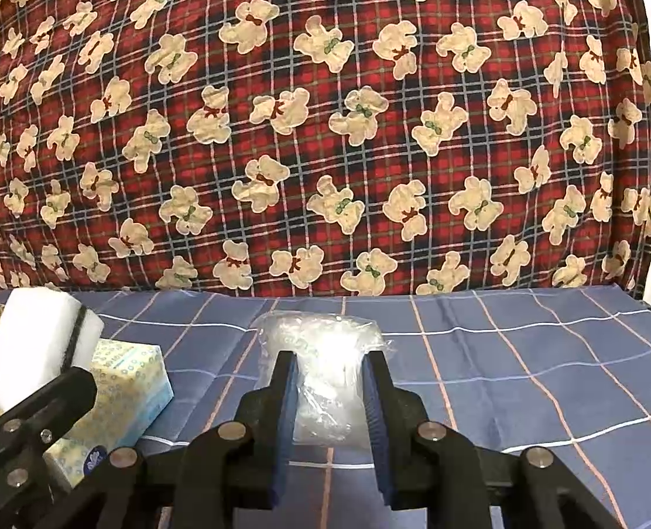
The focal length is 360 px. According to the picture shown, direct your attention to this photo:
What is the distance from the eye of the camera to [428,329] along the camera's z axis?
0.38m

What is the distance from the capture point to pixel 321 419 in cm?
12.6

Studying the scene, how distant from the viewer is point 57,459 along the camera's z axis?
135 mm

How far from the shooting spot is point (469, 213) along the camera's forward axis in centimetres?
44.5

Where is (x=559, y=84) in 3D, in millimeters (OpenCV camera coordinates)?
(322, -250, 372)

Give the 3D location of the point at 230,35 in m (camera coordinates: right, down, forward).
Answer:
(-0.117, -0.282, 0.368)

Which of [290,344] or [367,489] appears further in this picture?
[367,489]

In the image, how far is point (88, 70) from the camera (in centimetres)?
37.6

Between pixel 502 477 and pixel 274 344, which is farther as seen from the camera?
pixel 274 344

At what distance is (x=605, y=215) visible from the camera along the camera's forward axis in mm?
426

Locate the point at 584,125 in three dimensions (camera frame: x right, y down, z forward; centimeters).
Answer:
(37.2, -20.1, 39.0)

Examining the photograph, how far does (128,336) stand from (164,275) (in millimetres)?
137

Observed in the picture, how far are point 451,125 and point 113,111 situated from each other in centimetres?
44.9

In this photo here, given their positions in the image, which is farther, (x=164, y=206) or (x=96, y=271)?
(x=96, y=271)

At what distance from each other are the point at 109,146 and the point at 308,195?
29.1cm

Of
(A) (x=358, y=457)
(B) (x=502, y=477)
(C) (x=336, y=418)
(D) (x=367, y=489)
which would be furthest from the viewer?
(A) (x=358, y=457)

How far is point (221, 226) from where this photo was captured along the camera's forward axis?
0.46m

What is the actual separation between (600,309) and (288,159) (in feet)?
1.50

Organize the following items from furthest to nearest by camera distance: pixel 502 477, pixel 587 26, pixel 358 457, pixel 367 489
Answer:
pixel 587 26, pixel 358 457, pixel 367 489, pixel 502 477

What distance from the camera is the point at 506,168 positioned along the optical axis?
41.8cm

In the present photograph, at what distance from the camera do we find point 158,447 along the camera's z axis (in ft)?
0.69

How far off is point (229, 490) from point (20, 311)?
0.416 feet

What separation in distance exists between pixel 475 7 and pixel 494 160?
0.711ft
